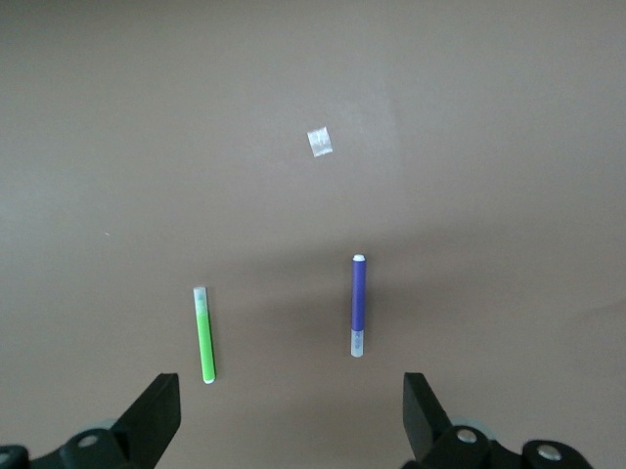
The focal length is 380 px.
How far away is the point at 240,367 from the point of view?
51.4cm

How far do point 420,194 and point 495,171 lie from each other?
0.092m

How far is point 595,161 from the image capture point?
0.437m

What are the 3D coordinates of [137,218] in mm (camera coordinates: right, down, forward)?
(-233, -27, 492)

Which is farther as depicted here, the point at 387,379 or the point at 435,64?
the point at 387,379

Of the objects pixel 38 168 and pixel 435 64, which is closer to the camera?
pixel 435 64

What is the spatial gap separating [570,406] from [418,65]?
1.543 feet

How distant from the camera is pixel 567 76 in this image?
0.425m

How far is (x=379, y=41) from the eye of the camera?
1.428 feet

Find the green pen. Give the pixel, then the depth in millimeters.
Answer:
(204, 336), 505 millimeters

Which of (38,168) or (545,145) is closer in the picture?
(545,145)

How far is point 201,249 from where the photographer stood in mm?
492

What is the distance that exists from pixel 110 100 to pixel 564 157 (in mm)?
555

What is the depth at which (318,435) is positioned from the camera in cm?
52.0

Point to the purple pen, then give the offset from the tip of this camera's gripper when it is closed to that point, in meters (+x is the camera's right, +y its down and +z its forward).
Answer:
[358, 305], offset (0.064, 0.022, 0.315)

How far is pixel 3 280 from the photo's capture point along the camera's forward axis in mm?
522

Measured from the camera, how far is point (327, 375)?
0.506 metres

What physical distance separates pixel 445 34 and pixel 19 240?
60.5 centimetres

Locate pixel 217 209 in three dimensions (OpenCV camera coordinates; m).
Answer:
(-0.125, -0.037, 0.482)
